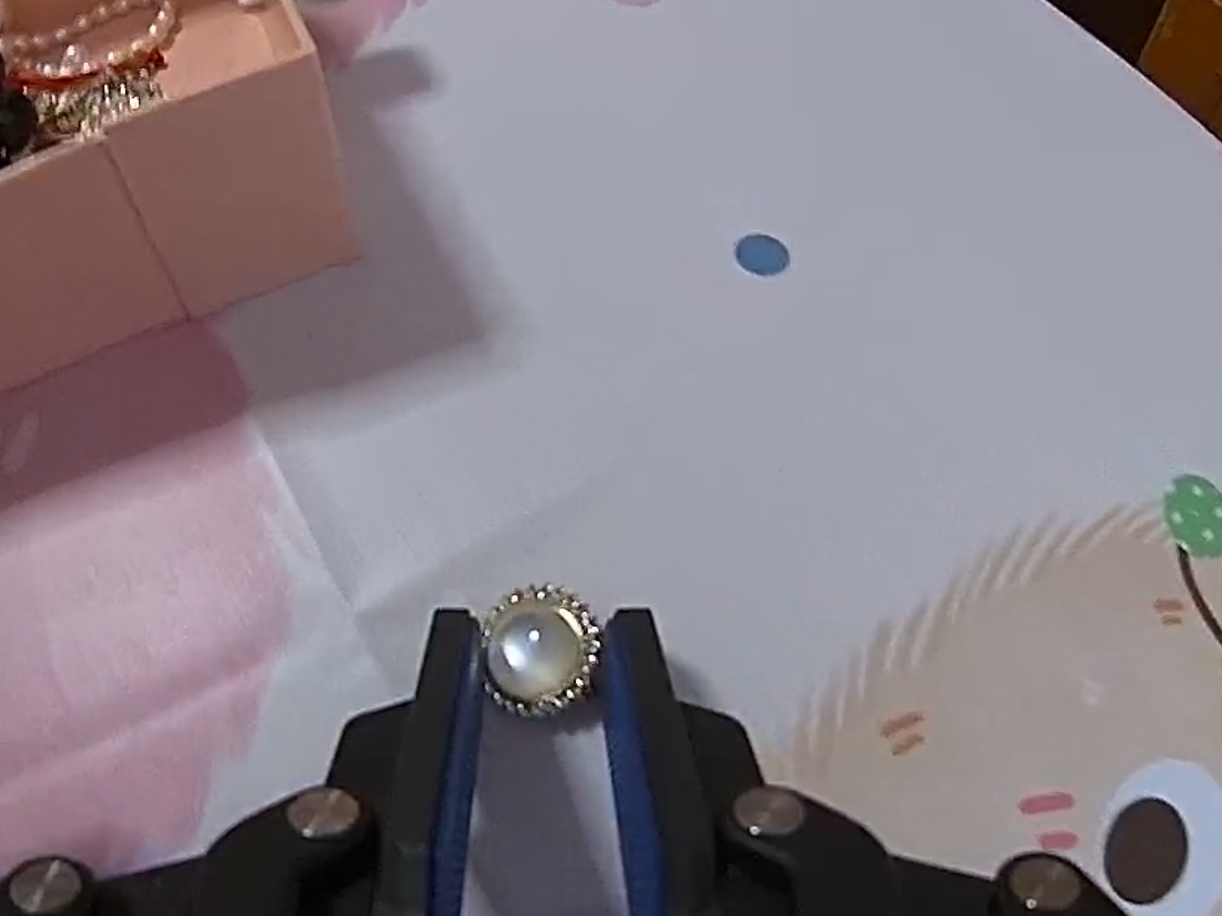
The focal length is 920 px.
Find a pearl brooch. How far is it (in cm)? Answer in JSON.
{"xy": [540, 655], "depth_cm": 12.6}
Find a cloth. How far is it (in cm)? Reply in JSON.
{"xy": [836, 208], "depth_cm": 17.6}
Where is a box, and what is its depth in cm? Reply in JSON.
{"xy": [179, 208], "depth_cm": 14.2}
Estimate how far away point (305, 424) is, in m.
0.15
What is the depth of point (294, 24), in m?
0.13
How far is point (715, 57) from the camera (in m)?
0.20
